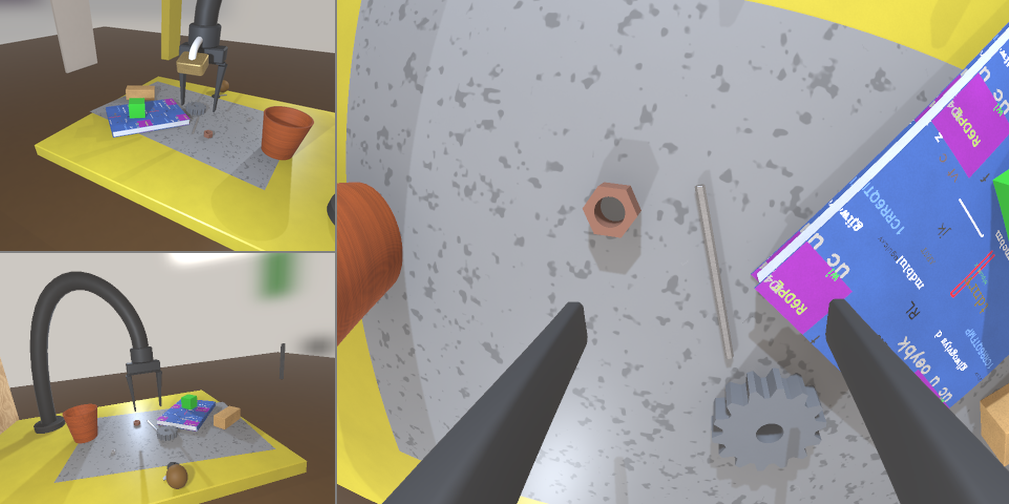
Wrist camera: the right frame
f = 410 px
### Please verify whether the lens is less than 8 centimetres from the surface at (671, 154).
nope

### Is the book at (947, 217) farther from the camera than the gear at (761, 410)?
nope

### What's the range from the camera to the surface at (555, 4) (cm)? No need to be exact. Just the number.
14

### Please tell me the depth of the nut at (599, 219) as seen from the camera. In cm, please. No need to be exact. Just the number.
16

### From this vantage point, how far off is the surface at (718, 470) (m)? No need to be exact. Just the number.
0.21

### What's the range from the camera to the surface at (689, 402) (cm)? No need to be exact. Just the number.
20

